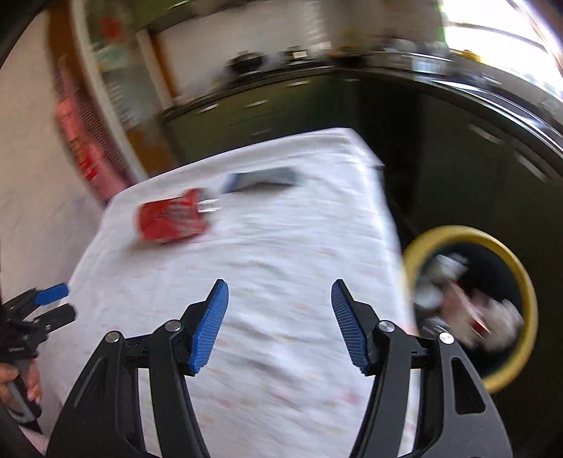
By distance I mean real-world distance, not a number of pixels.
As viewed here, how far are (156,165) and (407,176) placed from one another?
140.1cm

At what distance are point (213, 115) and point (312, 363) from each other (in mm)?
1543

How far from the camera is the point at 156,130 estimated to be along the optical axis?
117.5cm

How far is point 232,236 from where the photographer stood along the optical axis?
0.270 m

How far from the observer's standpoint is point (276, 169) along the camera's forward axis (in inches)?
12.04

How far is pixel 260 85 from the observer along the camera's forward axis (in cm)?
120.2

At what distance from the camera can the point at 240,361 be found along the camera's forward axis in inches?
6.20

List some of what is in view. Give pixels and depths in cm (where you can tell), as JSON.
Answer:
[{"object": "yellow-rimmed bin", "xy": [520, 282]}, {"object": "packet", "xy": [260, 178], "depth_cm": 32.2}, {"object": "can", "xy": [172, 220], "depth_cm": 25.0}]

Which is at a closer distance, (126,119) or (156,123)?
(126,119)

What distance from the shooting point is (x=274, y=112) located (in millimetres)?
1334

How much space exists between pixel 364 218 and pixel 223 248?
17.2cm

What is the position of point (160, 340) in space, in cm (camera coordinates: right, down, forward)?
(-4.4, 4.1, 6.4)

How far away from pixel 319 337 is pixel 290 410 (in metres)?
0.066

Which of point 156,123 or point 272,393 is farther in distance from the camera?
point 156,123

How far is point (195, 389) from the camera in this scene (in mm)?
143

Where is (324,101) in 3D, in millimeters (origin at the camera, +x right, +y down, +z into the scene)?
(314, -900, 1299)

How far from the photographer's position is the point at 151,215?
253 millimetres

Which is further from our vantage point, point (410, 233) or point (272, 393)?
point (410, 233)
